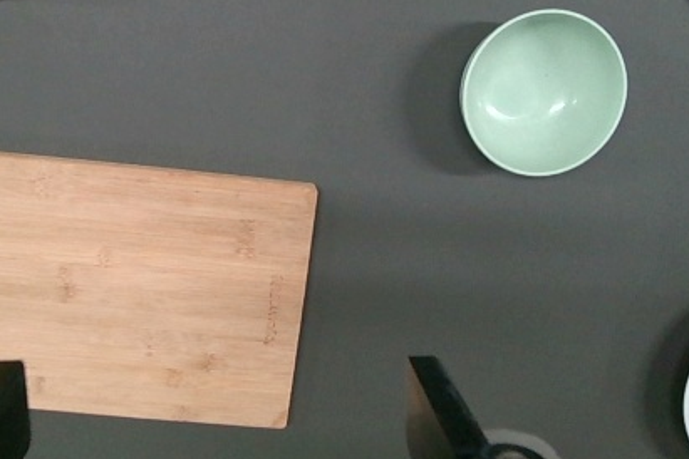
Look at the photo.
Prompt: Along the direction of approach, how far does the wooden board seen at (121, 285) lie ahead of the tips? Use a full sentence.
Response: The remaining forward travel before the fingers are even with the wooden board seen at (121, 285) is 41 cm.

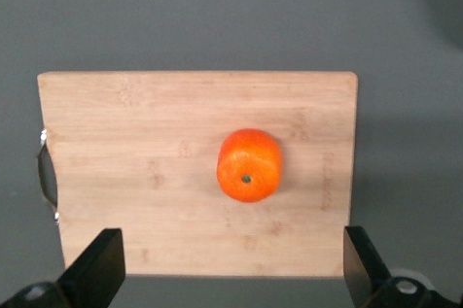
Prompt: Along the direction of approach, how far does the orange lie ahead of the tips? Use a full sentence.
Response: The remaining forward travel before the fingers are even with the orange is 19 cm.

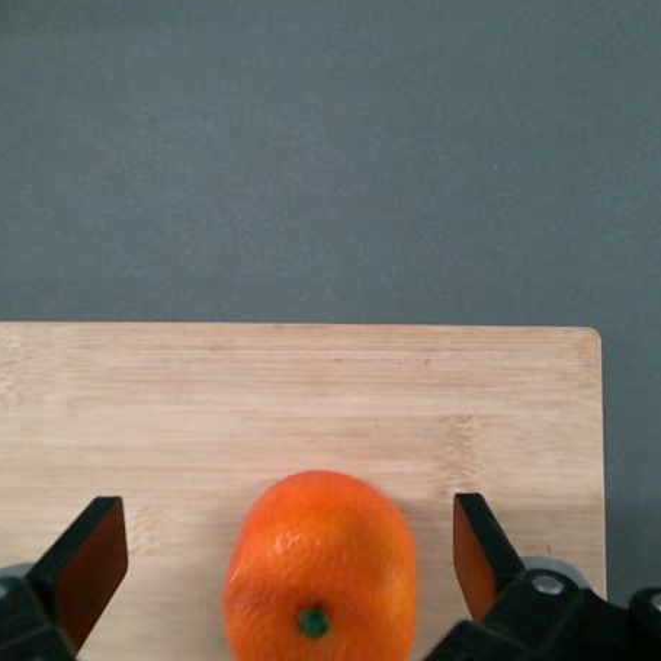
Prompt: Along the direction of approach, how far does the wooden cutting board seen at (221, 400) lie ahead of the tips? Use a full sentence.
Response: The remaining forward travel before the fingers are even with the wooden cutting board seen at (221, 400) is 6 cm.

